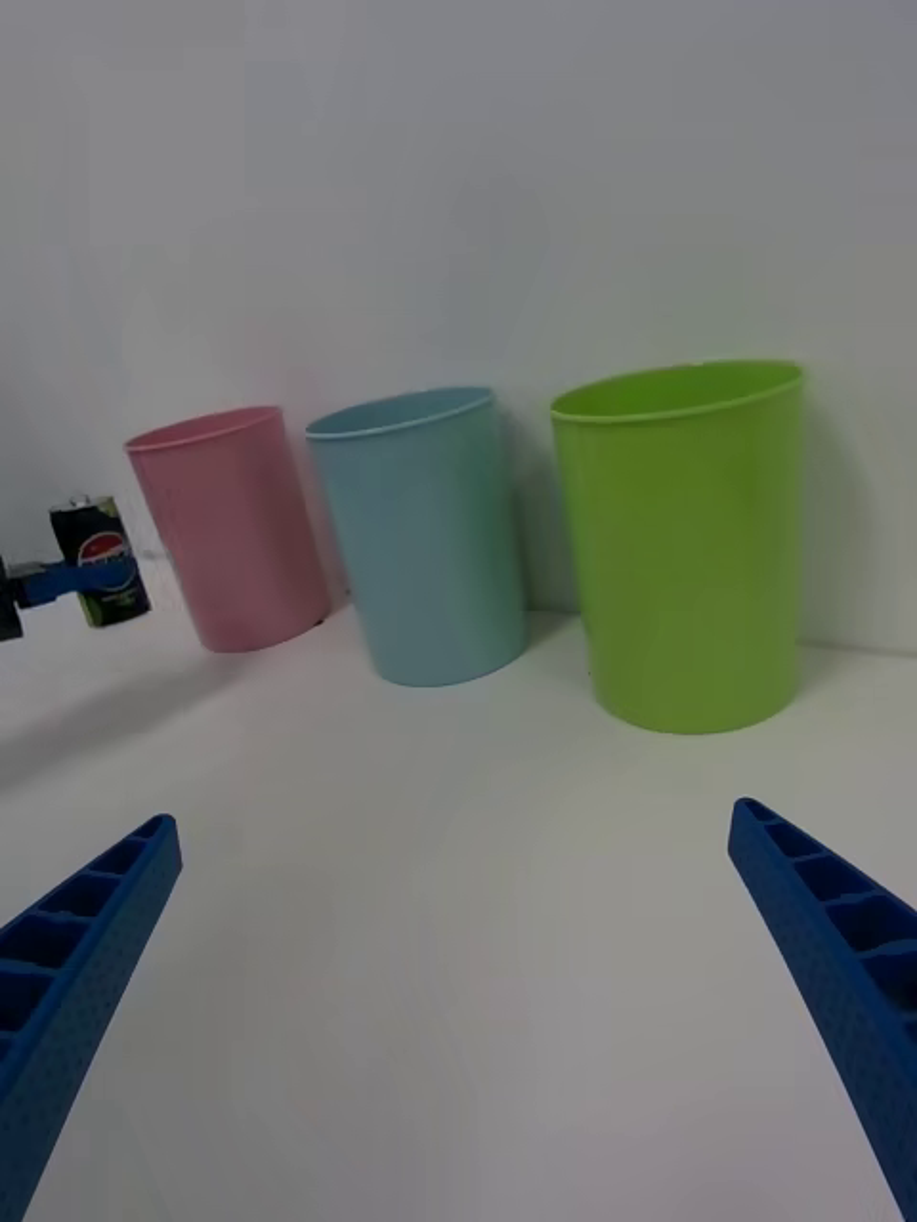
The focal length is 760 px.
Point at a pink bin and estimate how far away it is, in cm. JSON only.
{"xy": [230, 524], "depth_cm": 72.0}
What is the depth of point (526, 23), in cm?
46.8
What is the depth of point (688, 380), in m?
0.516
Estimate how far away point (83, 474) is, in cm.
110.3
